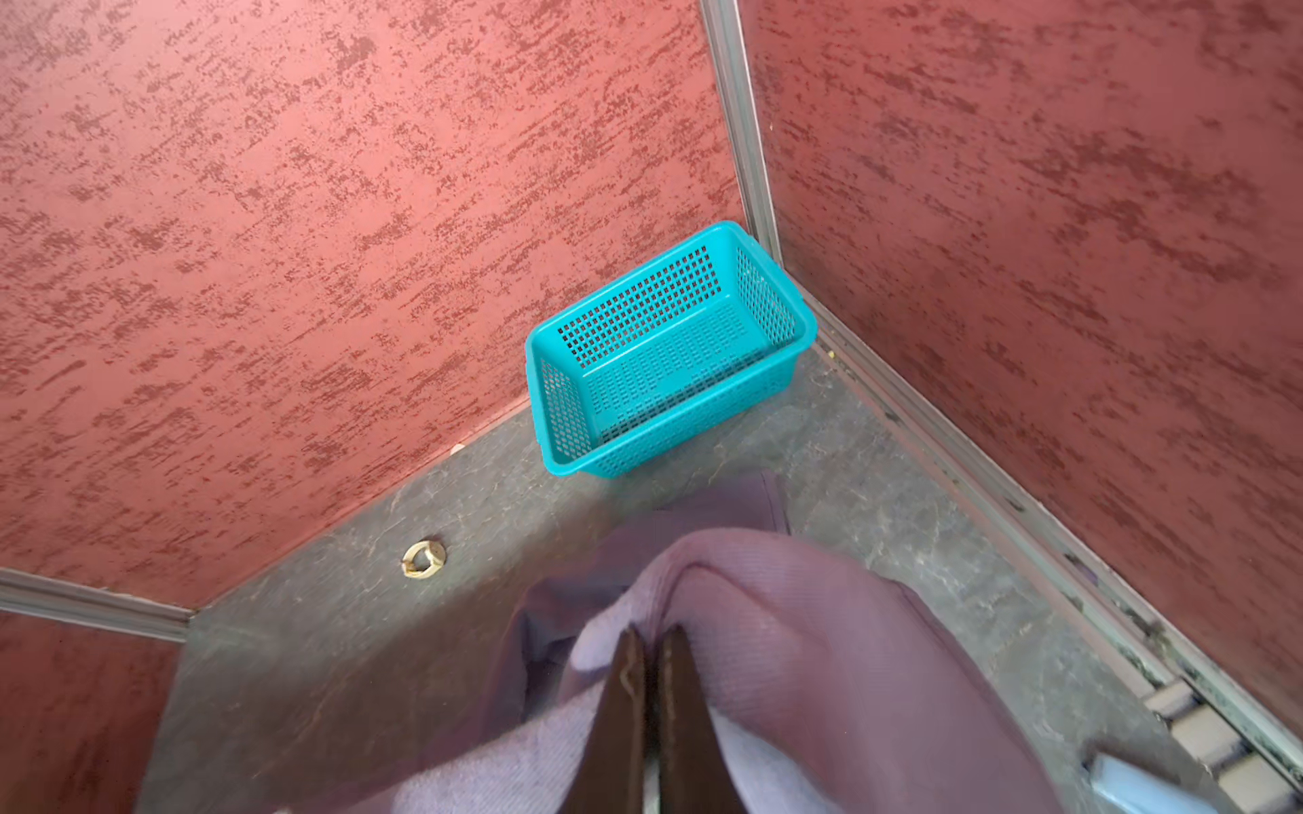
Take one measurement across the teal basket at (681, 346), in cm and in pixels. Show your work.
True size: about 35.7 cm
Edge pixels: (535, 427), (791, 282)
Apparent size = sqrt((791 - 535)^2 + (427 - 282)^2) = 294 px
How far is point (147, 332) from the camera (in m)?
0.522
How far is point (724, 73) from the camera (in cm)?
56.5
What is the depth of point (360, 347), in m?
0.627
